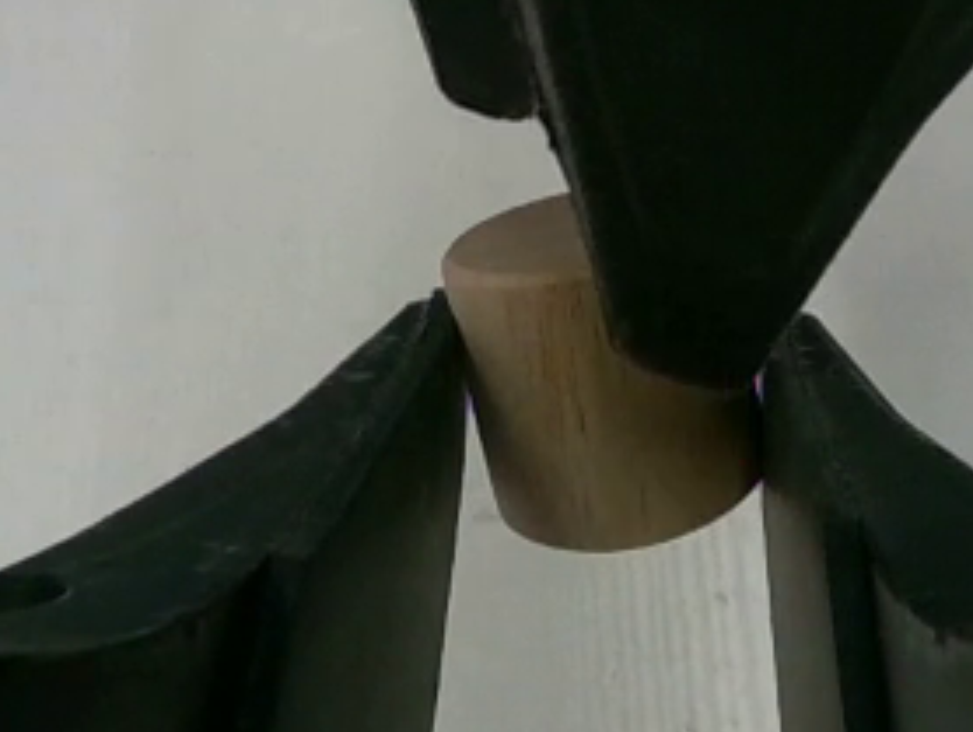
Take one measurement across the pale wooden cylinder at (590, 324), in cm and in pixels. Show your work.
True size: about 4.2 cm
Edges: (556, 196), (649, 544)
Apparent size = sqrt((649 - 556)^2 + (544 - 196)^2) = 360 px
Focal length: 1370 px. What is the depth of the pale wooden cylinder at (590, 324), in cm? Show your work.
Distance from the camera = focal length * true size / apparent size = 1370 * 4.2 / 360 = 16.0 cm
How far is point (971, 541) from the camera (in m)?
0.085
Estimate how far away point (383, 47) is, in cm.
41.2
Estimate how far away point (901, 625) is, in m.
0.069
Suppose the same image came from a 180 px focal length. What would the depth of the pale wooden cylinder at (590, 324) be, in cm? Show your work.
Distance from the camera = focal length * true size / apparent size = 180 * 4.2 / 360 = 2.1 cm
